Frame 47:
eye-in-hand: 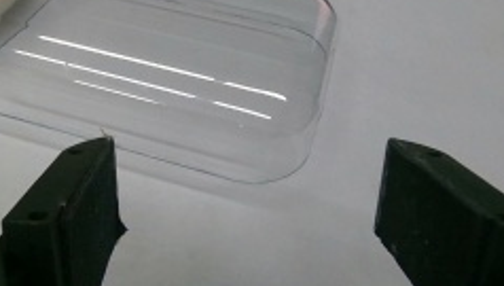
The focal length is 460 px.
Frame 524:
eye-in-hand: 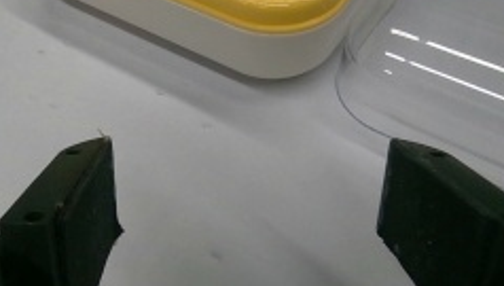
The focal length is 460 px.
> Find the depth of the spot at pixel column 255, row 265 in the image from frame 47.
Looks like 132 millimeters.
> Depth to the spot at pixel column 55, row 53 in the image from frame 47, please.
Estimated at 182 millimeters.
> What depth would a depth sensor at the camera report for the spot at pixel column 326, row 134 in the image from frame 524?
150 millimeters, roughly.
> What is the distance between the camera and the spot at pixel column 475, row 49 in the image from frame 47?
Somewhere near 224 millimeters.
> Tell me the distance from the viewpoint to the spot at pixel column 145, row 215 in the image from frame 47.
It's roughly 138 millimeters from the lens.
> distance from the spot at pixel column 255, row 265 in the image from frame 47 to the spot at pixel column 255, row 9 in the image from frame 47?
Around 132 millimeters, point to point.
